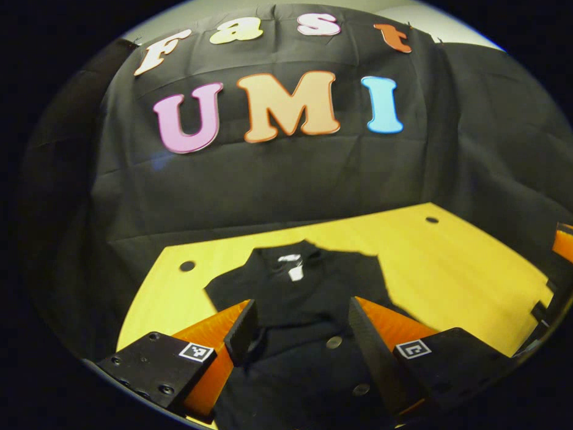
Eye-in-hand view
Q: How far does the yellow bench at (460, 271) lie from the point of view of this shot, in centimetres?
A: 31.1 centimetres, roughly.
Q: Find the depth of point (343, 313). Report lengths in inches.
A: Around 10.9 inches.
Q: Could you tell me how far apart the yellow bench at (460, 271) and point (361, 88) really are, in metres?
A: My estimate is 0.749 metres.
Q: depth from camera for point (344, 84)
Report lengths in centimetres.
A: Somewhere near 53.2 centimetres.
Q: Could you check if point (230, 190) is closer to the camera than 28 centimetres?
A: nope
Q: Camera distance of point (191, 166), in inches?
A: Maybe 25.8 inches.
